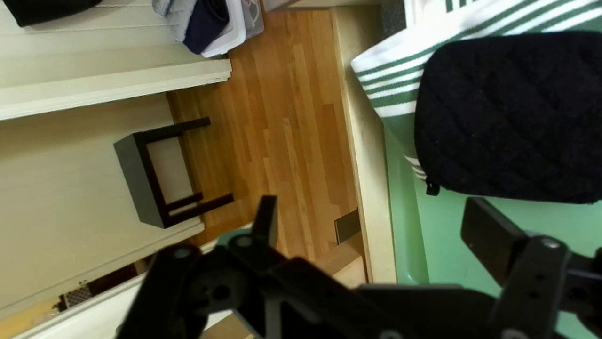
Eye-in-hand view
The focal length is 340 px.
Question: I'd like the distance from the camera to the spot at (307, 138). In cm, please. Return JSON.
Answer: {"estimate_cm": 155.1}

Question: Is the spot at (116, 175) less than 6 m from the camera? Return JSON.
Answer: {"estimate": true}

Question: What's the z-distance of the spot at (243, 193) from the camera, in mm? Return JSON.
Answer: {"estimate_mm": 2173}

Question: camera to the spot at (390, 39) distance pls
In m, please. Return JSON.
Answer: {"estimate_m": 0.370}

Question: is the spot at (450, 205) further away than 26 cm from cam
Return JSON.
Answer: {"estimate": true}

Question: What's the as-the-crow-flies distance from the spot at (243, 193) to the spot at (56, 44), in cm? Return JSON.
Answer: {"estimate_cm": 119.0}

